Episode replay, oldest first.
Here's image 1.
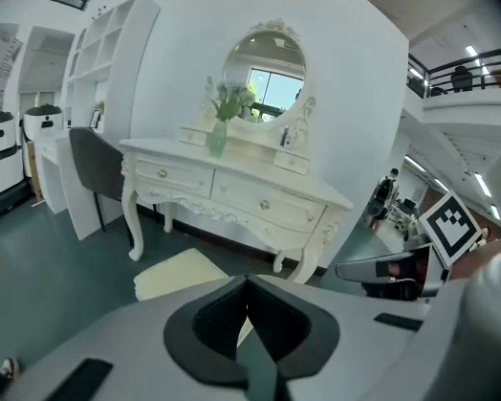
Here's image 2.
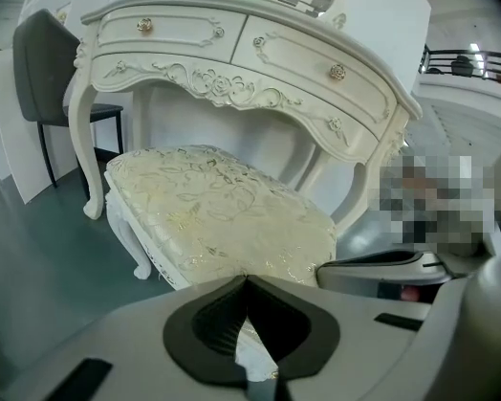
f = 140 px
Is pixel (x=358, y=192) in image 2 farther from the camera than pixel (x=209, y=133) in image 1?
nope
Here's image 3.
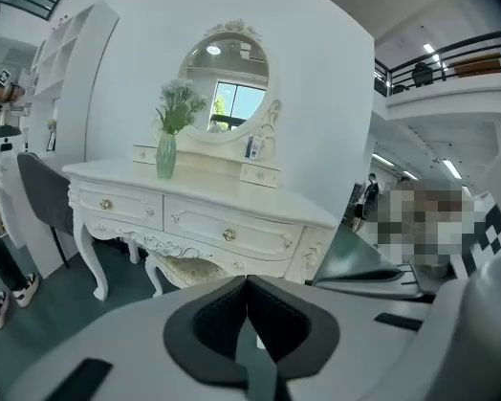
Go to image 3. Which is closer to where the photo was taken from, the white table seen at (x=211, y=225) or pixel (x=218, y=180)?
the white table seen at (x=211, y=225)
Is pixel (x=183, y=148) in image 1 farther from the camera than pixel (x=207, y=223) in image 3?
yep
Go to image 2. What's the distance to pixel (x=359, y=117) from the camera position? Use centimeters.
25.0 cm
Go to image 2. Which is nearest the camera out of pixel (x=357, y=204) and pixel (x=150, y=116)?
pixel (x=357, y=204)
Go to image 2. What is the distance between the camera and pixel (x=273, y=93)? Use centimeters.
25.6 cm
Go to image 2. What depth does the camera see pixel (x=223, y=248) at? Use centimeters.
12.3 cm
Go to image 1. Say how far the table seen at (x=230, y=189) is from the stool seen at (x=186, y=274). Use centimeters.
33.2 cm
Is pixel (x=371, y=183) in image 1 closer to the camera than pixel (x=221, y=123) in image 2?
nope
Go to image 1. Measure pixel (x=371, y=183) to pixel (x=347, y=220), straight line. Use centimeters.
30.9 cm
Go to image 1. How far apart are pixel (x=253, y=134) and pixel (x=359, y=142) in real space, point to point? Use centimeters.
66.0 cm
